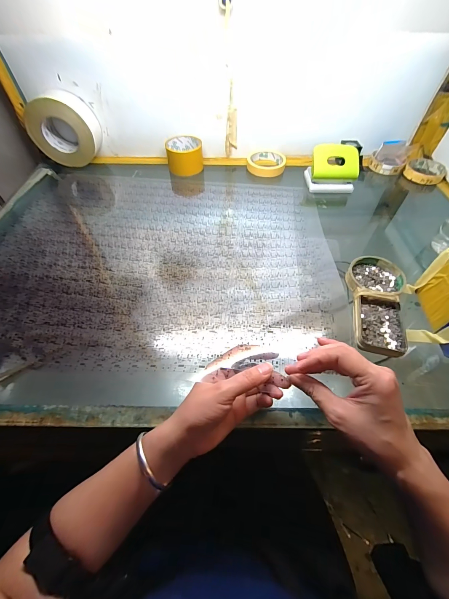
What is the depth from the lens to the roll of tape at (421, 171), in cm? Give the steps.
Opposite edges: (404, 168), (445, 175)
Real span across the line of sight ≈ 10.2 cm
Apparent span = √((445 − 404)² + (175 − 168)²) = 42 px
Focal length ≈ 260 px
Distance from the camera = focal length × real span ÷ apparent span = 260 × 10.2 ÷ 42 = 63.1 cm
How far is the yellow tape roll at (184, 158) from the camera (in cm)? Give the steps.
Opposite edges: (184, 135), (184, 177)
Real span across the line of sight ≈ 10.3 cm
Apparent span = 177 − 135 = 42 px
Distance from the camera = focal length × real span ÷ apparent span = 260 × 10.3 ÷ 42 = 63.8 cm
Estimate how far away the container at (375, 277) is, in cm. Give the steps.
Opposite edges: (345, 274), (405, 278)
Real span across the line of sight ≈ 9.7 cm
Apparent span = √((405 − 345)² + (278 − 274)²) = 60 px
Distance from the camera = focal length × real span ÷ apparent span = 260 × 9.7 ÷ 60 = 42.0 cm
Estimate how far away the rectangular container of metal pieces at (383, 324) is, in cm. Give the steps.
Opposite edges: (380, 293), (380, 355)
Real span across the line of sight ≈ 8.7 cm
Apparent span = 355 − 293 = 62 px
Distance from the camera = focal length × real span ÷ apparent span = 260 × 8.7 ÷ 62 = 36.5 cm
